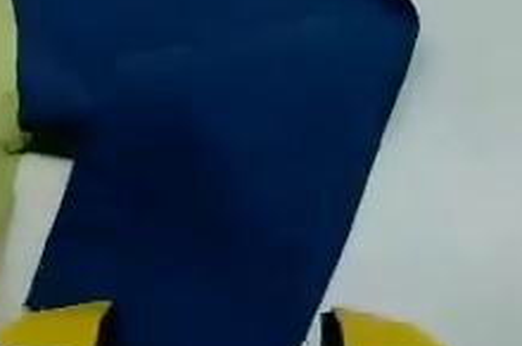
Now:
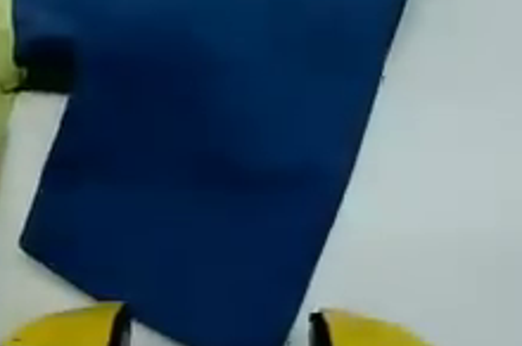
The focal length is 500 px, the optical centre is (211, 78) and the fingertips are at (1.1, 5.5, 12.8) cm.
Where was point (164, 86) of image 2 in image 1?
[166, 158]
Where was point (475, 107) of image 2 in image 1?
[469, 178]
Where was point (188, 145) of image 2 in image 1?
[187, 217]
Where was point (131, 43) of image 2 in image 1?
[134, 114]
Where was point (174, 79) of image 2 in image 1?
[175, 152]
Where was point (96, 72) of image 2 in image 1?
[100, 140]
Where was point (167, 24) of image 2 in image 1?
[169, 96]
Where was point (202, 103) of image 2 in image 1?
[202, 176]
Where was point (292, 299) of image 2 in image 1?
out of view
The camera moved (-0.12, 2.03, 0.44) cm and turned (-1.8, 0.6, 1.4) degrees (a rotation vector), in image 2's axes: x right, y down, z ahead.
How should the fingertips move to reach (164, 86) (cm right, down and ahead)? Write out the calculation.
Same point in image 1: (166, 158)
Lens distortion: small
Without the rotation = (166, 158) rotated by (1.8, -0.6, -1.4) degrees = (163, 143)
Parallax in y = 143 - 86 = 57 px
Pixels from centre = 143 - 78 = 65 px
Depth = (focal length × move down - pixels from centre × move ahead) / parallax = (500 × 2.03 - 65 × 0.44) / 57 = (1015 - 28.6) / 57 = 986.4 / 57 = 17.3 cm
Right of the camera = (x - centre x) × depth / focal length = (164 - 211) × 17.3 / 500 = -1.6 cm
Down from the camera = (y - centre y) × depth / focal length = (86 - 78) × 17.3 / 500 = 0.3 cm
Offset = (right, down, depth) - fingertips = (-1.6, 0.3, 17.3) - (1.1, 5.5, 12.8) = (-2.7, -5.2, 4.5) cm
Is that point where the fingertips would close? no
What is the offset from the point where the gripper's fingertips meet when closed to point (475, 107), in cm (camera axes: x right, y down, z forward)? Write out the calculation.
Same point in image 1: (469, 178)
Lens distortion: too large to triangulate
Depth by eye ≈ 16.0 cm
Right of the camera ≈ 9.4 cm
Down from the camera ≈ 1.1 cm
Offset = (right, down, depth) - fingertips = (9.4, 1.1, 16.0) - (1.1, 5.5, 12.8) = (8.3, -4.4, 3.2) cm
Is that point where the fingertips would close? no
